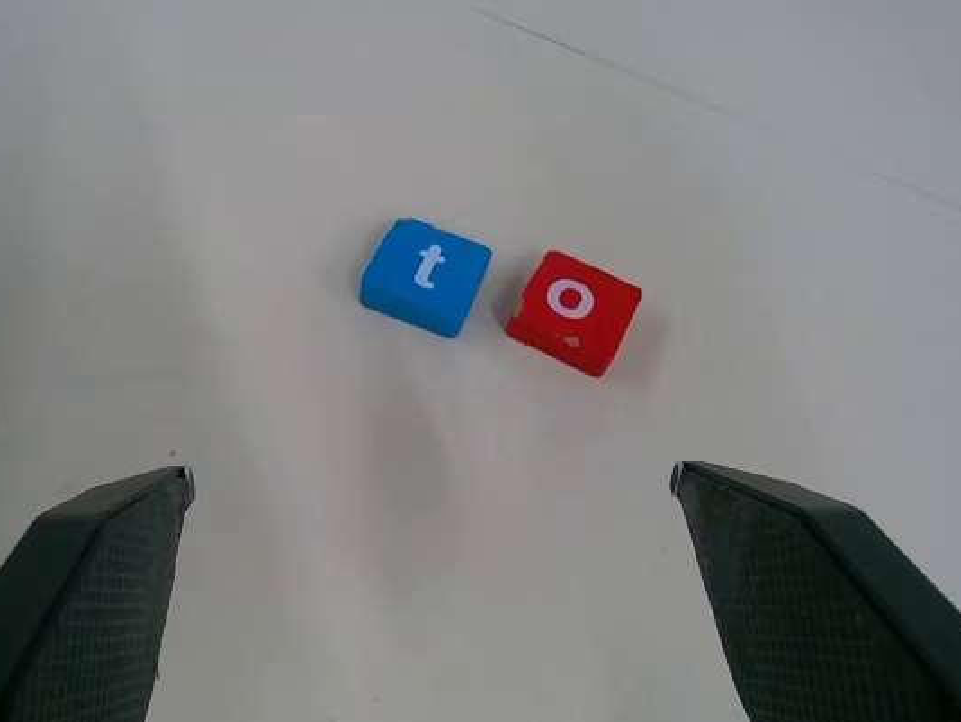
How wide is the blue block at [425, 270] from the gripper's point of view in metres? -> 0.033 m
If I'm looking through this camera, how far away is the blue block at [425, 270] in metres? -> 0.219 m
